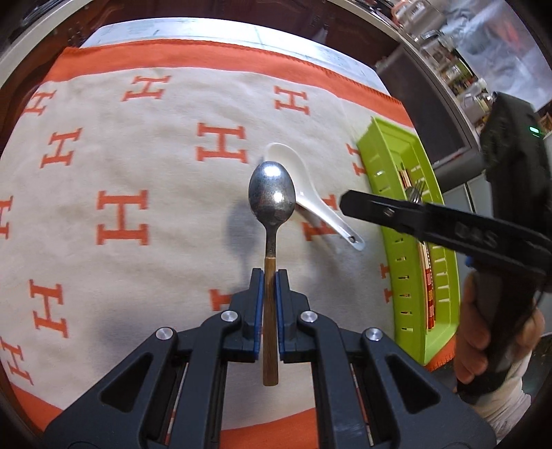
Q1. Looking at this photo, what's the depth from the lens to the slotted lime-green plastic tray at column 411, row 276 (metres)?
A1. Approx. 0.175 metres.

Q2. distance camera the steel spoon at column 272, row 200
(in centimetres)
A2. Approx. 12.7 centimetres.

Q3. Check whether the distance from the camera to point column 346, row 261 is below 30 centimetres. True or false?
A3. True.

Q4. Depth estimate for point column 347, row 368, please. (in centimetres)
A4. Approx. 4.8 centimetres.

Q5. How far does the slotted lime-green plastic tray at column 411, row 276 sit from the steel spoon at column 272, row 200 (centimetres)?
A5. Approx. 16.6 centimetres.

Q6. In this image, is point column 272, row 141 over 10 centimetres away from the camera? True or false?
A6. True.

